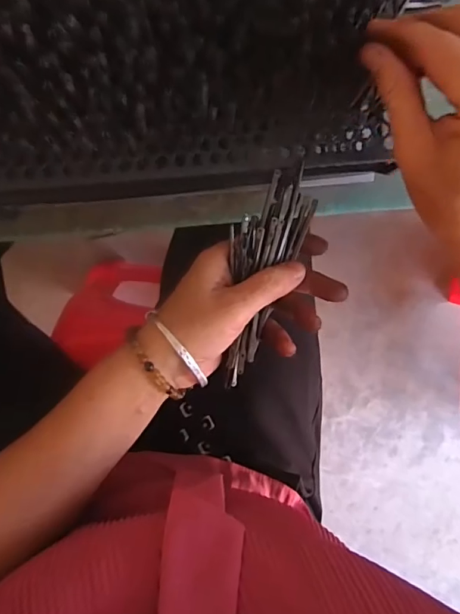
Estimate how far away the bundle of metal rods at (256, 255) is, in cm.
30.1
